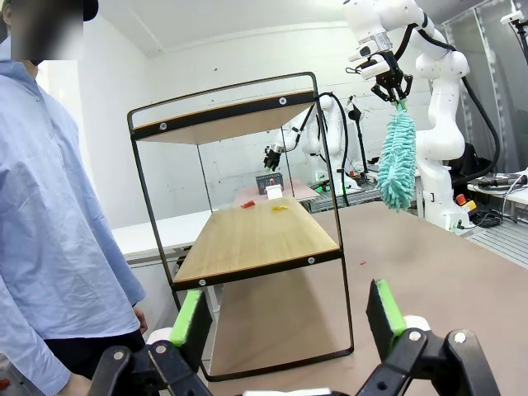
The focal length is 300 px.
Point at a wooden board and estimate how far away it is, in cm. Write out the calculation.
Position in the image: (237, 120)
Edges: (140, 140), (312, 104)
Apparent size = √((312 − 140)² + (140 − 104)²) = 176 px
Real size ≈ 19.5 cm
Depth = focal length × real size / apparent size = 300 × 19.5 / 176 = 33.2 cm
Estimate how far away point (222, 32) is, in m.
3.339
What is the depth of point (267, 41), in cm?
346.5
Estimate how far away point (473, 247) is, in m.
0.564
